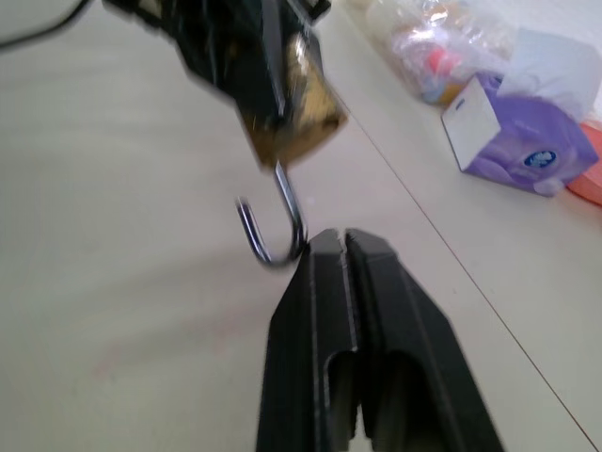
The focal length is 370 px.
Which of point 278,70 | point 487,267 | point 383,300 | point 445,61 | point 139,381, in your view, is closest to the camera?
point 383,300

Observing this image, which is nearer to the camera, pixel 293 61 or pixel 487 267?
pixel 293 61

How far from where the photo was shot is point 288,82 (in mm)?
103

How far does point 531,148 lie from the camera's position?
359 mm

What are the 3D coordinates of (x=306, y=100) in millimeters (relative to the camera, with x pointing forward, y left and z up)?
(104, -3, 35)

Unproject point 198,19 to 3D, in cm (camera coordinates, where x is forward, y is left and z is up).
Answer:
(10.5, 2.8, 5.9)

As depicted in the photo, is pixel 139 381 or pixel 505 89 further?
pixel 505 89

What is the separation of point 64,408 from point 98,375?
1.7cm

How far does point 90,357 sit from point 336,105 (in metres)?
0.153

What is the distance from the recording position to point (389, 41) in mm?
459

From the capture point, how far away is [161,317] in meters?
0.188

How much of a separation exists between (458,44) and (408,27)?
67 millimetres

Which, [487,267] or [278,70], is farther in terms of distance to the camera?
[487,267]

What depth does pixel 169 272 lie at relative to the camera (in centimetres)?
20.3

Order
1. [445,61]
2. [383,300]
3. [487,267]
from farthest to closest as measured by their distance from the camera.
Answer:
[445,61], [487,267], [383,300]

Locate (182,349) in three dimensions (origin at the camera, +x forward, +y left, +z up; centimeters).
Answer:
(18.1, 5.6, -6.1)

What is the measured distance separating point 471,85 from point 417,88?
0.066 meters

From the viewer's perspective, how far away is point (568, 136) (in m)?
0.383

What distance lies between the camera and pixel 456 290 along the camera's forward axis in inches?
10.52

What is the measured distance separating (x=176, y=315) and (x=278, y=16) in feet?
0.485

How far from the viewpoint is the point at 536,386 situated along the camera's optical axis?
0.238 m

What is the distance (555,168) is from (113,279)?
0.416 m

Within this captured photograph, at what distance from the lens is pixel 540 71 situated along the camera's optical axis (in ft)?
1.295
